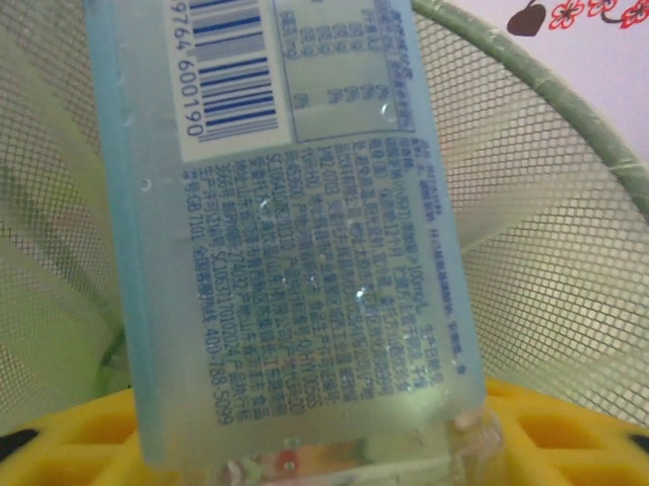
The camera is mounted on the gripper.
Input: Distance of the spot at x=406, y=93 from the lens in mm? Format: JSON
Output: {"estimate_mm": 65}
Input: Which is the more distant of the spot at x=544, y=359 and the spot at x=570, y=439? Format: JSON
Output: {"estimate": "spot at x=544, y=359"}
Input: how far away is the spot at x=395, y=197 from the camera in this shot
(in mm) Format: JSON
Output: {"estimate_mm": 63}
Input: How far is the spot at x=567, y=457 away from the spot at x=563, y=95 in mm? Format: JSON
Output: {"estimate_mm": 136}
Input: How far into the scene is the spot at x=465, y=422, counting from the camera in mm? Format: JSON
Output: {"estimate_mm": 62}
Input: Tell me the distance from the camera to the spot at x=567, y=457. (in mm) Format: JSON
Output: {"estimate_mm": 58}
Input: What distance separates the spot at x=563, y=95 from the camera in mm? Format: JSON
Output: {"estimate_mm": 148}
